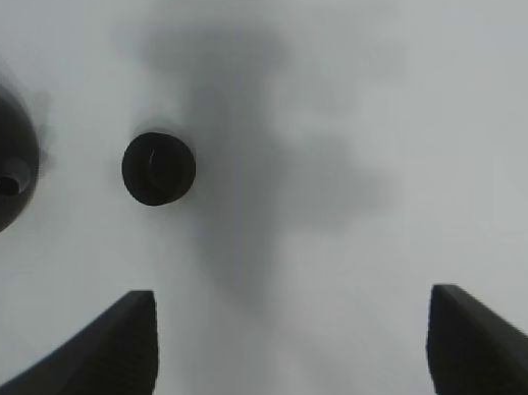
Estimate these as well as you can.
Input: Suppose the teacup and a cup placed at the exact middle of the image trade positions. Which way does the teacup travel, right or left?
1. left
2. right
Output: 2. right
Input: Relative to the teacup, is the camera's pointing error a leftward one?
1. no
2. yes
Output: 1. no
